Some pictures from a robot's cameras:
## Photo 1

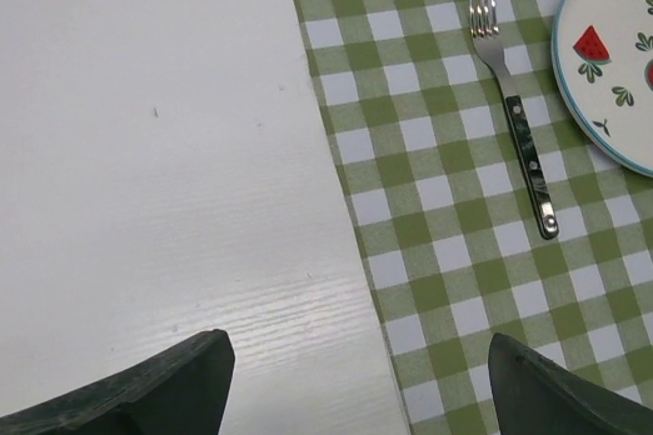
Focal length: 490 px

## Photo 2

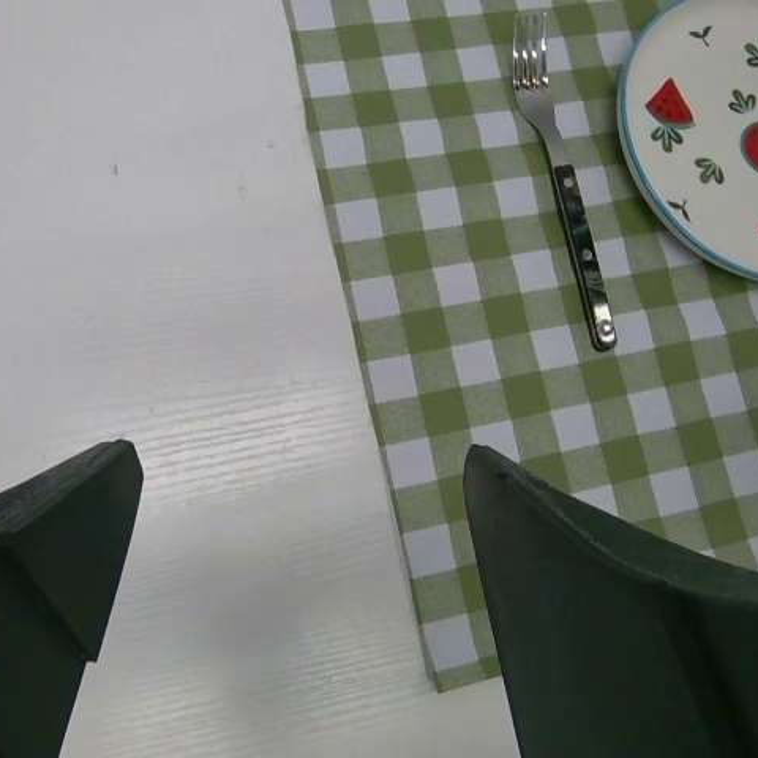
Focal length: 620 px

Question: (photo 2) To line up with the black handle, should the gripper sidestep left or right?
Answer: Right

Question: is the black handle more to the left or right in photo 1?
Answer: Right

